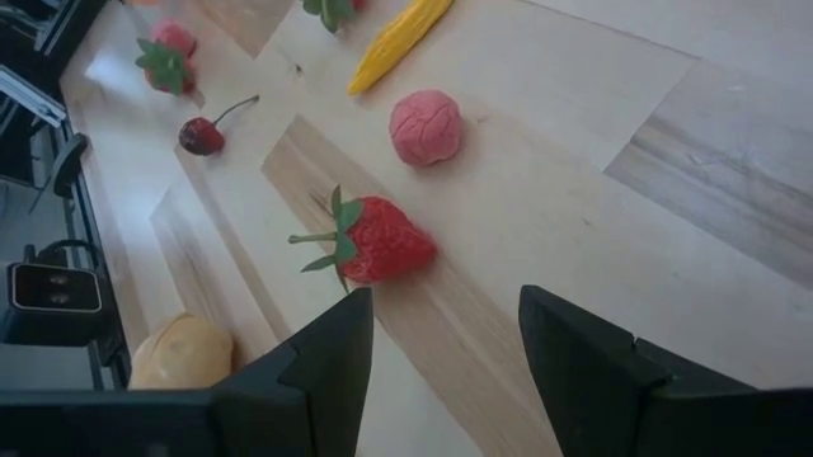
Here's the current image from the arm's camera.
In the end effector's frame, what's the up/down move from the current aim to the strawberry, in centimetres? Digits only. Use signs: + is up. +0.3
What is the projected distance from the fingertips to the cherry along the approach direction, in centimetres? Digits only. 15.6
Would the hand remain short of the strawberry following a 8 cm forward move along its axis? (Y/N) N
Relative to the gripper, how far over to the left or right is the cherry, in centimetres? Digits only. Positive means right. -13.4
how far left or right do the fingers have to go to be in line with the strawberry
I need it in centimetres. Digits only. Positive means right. -2.0
